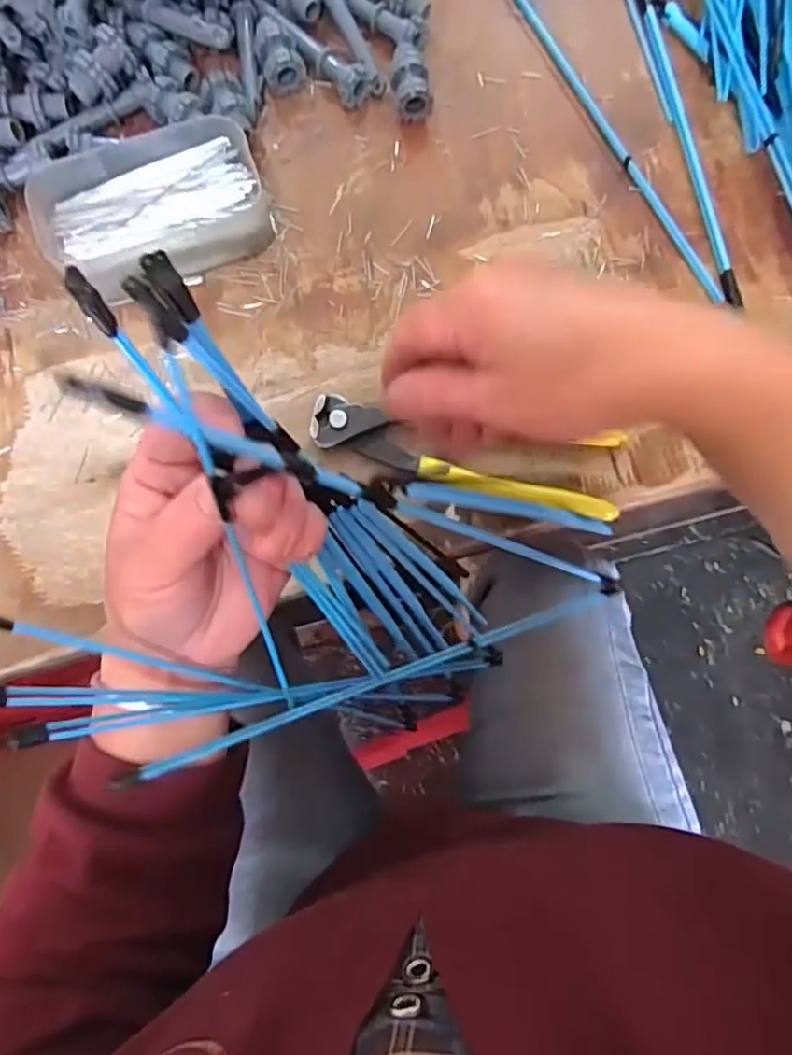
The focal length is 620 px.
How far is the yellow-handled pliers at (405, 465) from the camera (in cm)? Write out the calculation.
Edges: (313, 416), (612, 523)
Real size across the line of sight ≈ 16.9 cm
Size in pixels = sqrt((612 - 313)^2 + (523 - 416)^2) = 318 px
Depth = focal length * real size / size in pixels = 620 * 16.9 / 318 = 32.9 cm
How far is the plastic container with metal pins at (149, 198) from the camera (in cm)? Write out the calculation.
Edges: (37, 244), (258, 176)
Real size across the line of sight ≈ 12.6 cm
Size in pixels = sqrt((258 - 37)^2 + (244 - 176)^2) = 231 px
Depth = focal length * real size / size in pixels = 620 * 12.6 / 231 = 33.8 cm
